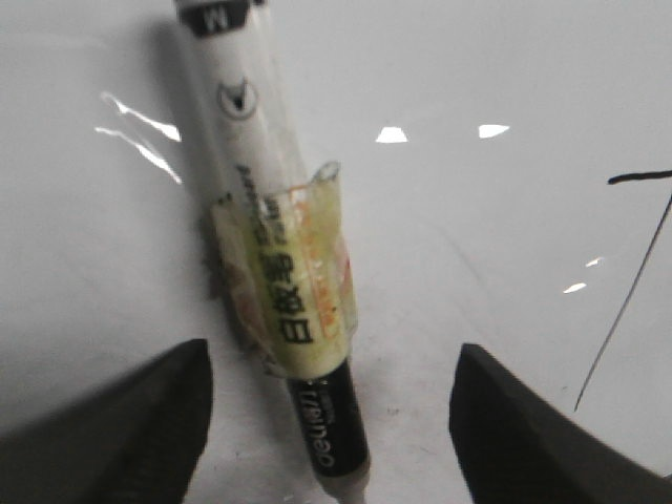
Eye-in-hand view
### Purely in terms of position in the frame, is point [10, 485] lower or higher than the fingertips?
lower

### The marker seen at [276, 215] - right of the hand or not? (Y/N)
N

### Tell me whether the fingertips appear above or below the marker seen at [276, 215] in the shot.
below

